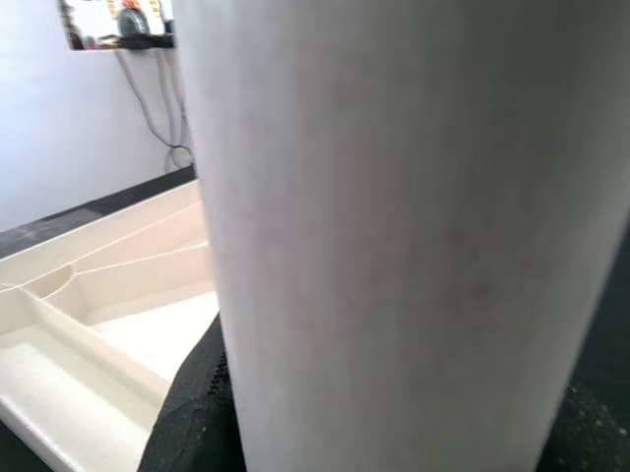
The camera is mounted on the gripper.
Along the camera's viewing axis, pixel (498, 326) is 5.4 cm out.
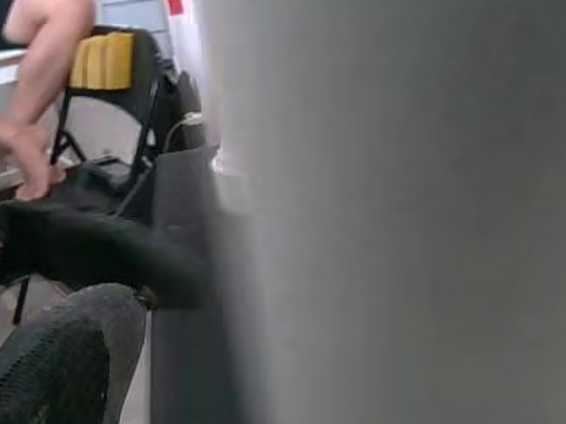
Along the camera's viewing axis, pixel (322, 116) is 4.7 cm out.
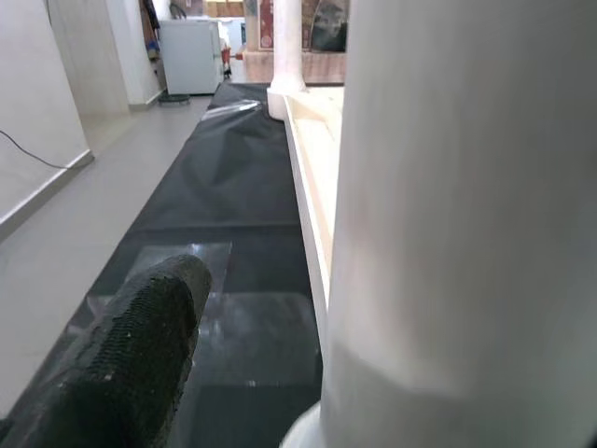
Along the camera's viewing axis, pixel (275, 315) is 18.7 cm out.
